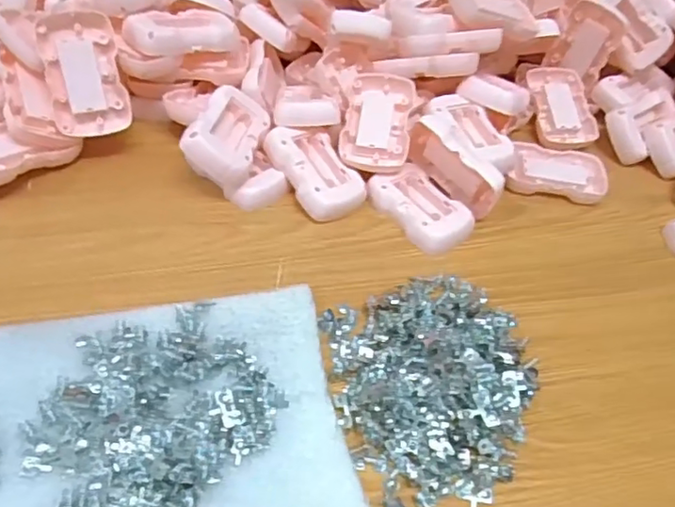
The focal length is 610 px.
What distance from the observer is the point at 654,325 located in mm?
431

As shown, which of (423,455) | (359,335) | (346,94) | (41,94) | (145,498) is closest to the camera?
(145,498)

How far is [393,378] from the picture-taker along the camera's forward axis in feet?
1.191

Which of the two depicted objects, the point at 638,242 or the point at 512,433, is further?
the point at 638,242

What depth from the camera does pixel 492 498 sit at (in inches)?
13.26

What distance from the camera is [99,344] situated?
0.369 meters

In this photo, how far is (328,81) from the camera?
517 millimetres

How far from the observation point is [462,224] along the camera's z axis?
0.469m

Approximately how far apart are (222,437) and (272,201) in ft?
0.661

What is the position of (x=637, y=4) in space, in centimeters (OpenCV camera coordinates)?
(28.8, -23.9, 57.3)

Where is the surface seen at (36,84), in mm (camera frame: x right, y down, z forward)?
(-229, -129, 470)

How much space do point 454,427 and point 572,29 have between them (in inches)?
16.91

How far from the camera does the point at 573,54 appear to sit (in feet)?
1.947

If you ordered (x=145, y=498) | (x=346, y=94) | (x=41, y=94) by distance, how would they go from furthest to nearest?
1. (x=346, y=94)
2. (x=41, y=94)
3. (x=145, y=498)

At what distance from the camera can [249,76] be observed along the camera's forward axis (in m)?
0.512

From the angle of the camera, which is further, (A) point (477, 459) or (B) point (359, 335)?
(B) point (359, 335)

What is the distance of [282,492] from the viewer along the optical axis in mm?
322

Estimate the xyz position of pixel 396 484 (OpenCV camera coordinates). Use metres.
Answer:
(0.033, 0.127, 0.333)

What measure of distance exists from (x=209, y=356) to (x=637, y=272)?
335 millimetres

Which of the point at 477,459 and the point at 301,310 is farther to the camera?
the point at 301,310

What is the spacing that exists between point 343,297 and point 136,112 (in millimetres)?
257

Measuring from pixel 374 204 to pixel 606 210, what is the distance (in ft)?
0.675

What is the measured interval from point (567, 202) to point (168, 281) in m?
0.334
